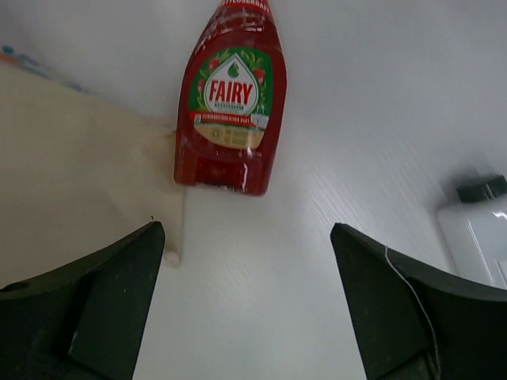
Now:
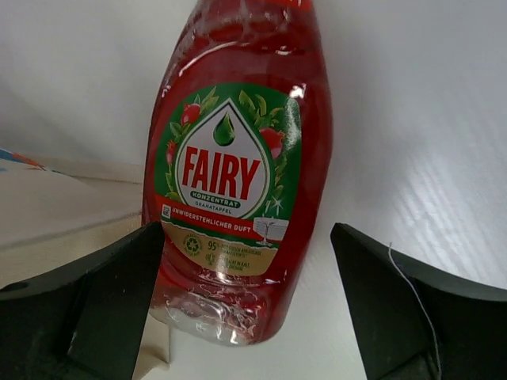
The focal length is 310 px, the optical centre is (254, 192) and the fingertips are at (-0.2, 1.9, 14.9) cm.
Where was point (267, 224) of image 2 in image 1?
[258, 118]
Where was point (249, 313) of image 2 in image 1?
[250, 172]
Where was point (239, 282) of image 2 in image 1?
[243, 153]
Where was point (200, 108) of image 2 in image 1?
[219, 60]
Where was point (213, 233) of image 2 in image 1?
[228, 125]
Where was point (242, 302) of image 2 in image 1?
[246, 165]
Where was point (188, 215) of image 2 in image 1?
[212, 118]
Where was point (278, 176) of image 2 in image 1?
[262, 92]
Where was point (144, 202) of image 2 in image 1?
[179, 119]
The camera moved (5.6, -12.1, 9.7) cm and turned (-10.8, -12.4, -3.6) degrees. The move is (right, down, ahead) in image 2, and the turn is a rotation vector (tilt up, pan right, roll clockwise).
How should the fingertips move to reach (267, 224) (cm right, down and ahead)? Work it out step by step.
In image 1: (258, 118)
Lens distortion: small
With the camera's turn undone = (258, 118) rotated by (10.8, 12.4, 3.6) degrees = (336, 52)
Parallax in y = 52 − 224 = -172 px
Pixels from centre = 52 − 192 = -140 px
Depth = (focal length × move down − pixels from centre × move ahead) ÷ parallax = (310 × (-12.1) − (-140) × 9.7) ÷ (-172) = (-3751 − (-1358)) ÷ (-172) = -2393 ÷ (-172) = 13.9 cm
Right of the camera = (x − centre x) × depth ÷ focal length = (267 − 254) × 13.9 ÷ 310 = 0.6 cm
Down from the camera = (y − centre y) × depth ÷ focal length = (224 − 192) × 13.9 ÷ 310 = 1.4 cm
Offset = (right, down, depth) − fingertips = (0.6, 1.4, 13.9) − (-0.2, 1.9, 14.9) = (0.8, -0.5, -1.0) cm
Is that point where the fingertips would close? maybe
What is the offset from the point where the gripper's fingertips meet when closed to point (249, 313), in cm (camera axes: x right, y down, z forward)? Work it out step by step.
In image 1: (250, 172)
Lens distortion: small
With the camera's turn undone = (250, 172) rotated by (10.8, 12.4, 3.6) degrees = (322, 113)
Parallax in y = 113 − 313 = -200 px
Pixels from centre = 113 − 192 = -79 px
Depth = (focal length × move down − pixels from centre × move ahead) ÷ parallax = (310 × (-12.1) − (-79) × 9.7) ÷ (-200) = (-3751 − (-766.3)) ÷ (-200) = -2984.7 ÷ (-200) = 14.9 cm
Right of the camera = (x − centre x) × depth ÷ focal length = (249 − 254) × 14.9 ÷ 310 = -0.2 cm
Down from the camera = (y − centre y) × depth ÷ focal length = (313 − 192) × 14.9 ÷ 310 = 5.8 cm
Offset = (right, down, depth) − fingertips = (-0.2, 5.8, 14.9) − (-0.2, 1.9, 14.9) = (0.0, 3.9, 0.0) cm
Is that point where the fingertips would close? no
